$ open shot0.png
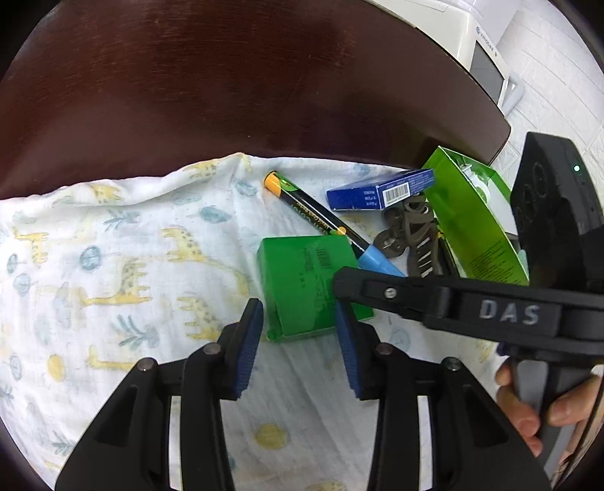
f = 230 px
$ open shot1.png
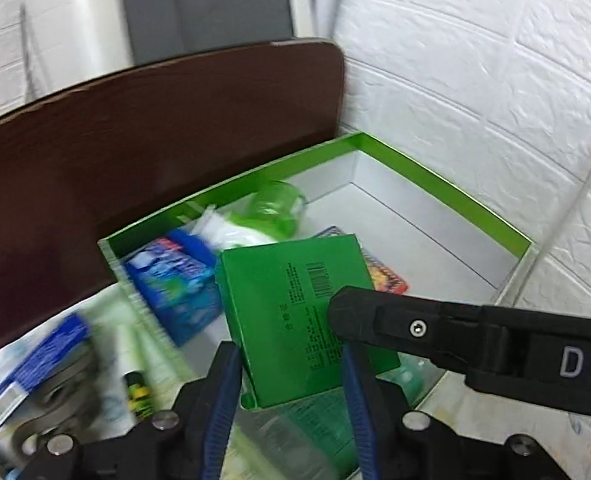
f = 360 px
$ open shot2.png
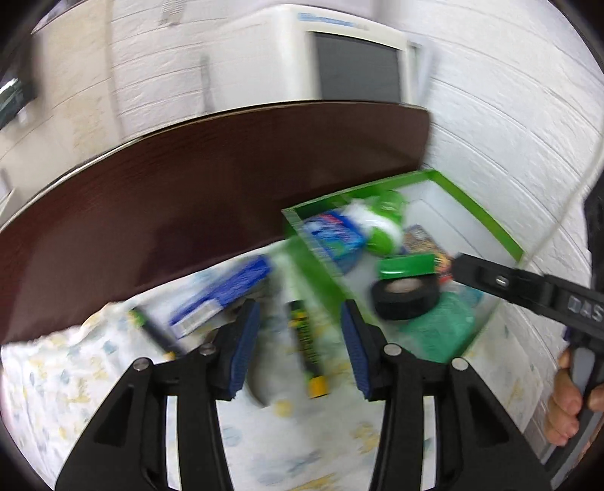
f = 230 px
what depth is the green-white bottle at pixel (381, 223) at It's 236 mm away.
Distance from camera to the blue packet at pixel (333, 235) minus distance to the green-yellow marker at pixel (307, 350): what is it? Roughly 34 mm farther from the camera.
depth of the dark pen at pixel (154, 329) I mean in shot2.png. I'd estimate 190 mm.
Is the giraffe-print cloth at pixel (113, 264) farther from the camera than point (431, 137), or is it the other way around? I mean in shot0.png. That's point (431, 137).
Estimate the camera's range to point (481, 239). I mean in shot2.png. Around 288 mm.
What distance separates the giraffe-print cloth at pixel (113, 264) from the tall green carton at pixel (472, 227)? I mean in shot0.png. About 326 mm apart.
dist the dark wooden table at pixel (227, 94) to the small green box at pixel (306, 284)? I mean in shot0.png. 129 mm
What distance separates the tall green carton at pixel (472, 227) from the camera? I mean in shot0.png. That's 205 mm.
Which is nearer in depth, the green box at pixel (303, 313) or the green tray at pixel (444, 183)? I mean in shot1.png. That would be the green box.
